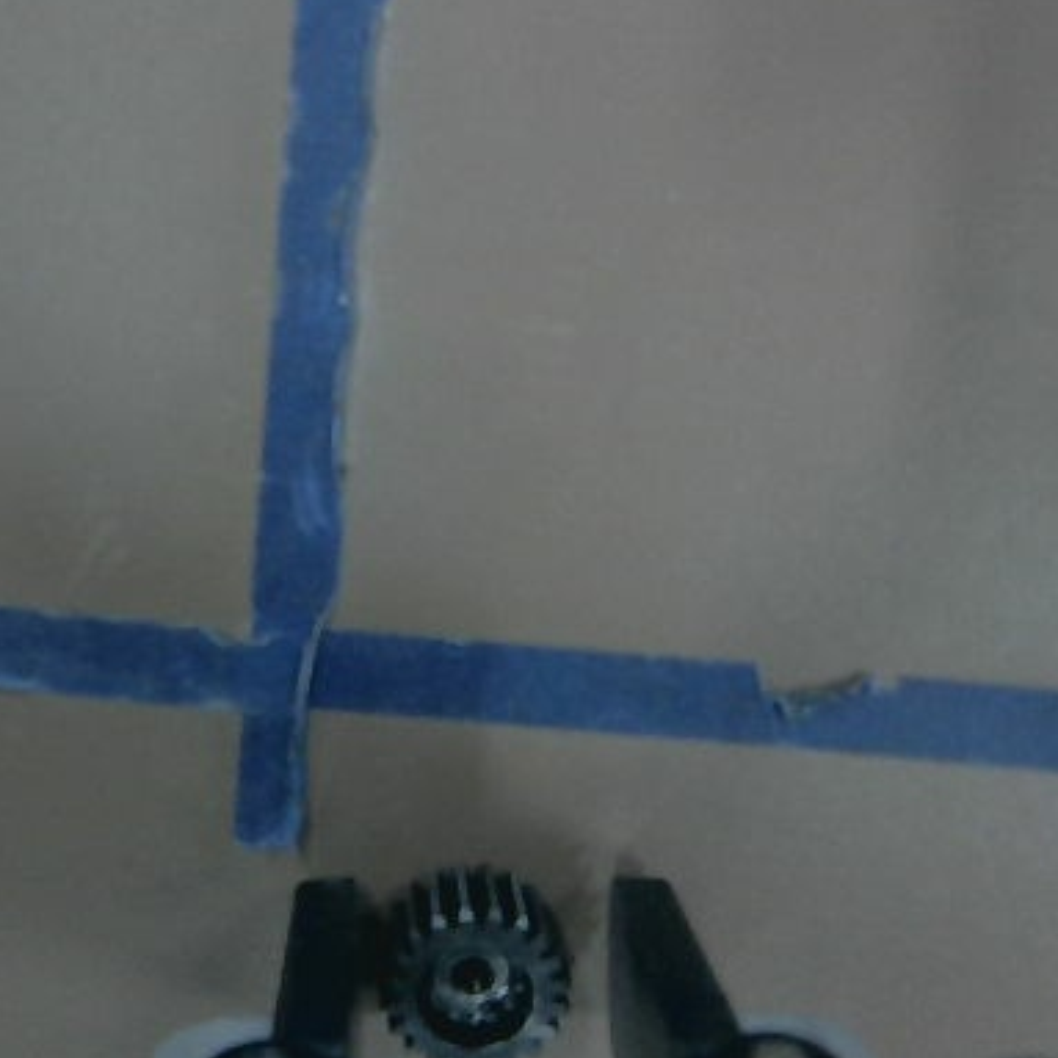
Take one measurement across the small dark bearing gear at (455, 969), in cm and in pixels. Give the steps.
Actual size ~ 2.2 cm
Endpoints: (388, 969), (567, 969)
Size in the image = 567 - 388 = 179 px
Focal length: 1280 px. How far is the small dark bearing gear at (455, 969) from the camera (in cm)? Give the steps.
Depth = focal length * actual size / size in the image = 1280 * 2.2 / 179 = 15.7 cm
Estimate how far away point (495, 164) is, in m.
0.141
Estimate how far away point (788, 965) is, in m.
0.158
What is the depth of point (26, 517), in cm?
14.9
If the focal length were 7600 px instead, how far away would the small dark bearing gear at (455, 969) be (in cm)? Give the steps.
Depth = focal length * actual size / size in the image = 7600 * 2.2 / 179 = 93.4 cm
